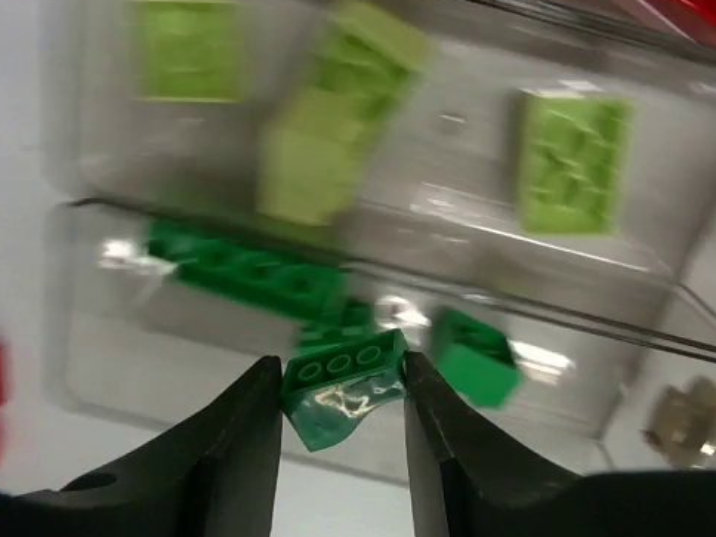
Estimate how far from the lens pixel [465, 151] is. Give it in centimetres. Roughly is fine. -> Estimated at 22 centimetres.
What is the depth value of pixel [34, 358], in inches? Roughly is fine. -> It's about 11 inches away.
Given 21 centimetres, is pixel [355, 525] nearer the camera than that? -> No.
